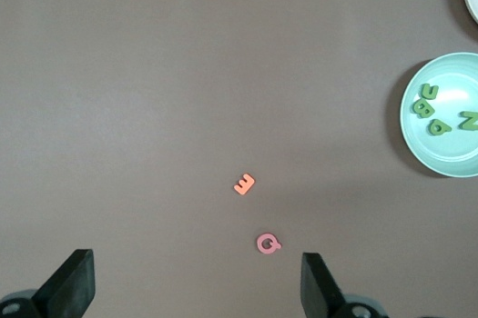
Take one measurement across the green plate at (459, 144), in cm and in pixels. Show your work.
True size ~ 19.8 cm
Opposite edges: (454, 53), (454, 176)
Apparent size = 176 - 53 = 123 px
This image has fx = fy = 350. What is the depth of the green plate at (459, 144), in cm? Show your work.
Depth = focal length * true size / apparent size = 350 * 19.8 / 123 = 56.3 cm
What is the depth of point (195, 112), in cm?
57.6
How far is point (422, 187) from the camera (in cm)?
58.1
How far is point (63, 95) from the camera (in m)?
0.574
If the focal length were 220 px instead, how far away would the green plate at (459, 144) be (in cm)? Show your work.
Depth = focal length * true size / apparent size = 220 * 19.8 / 123 = 35.4 cm
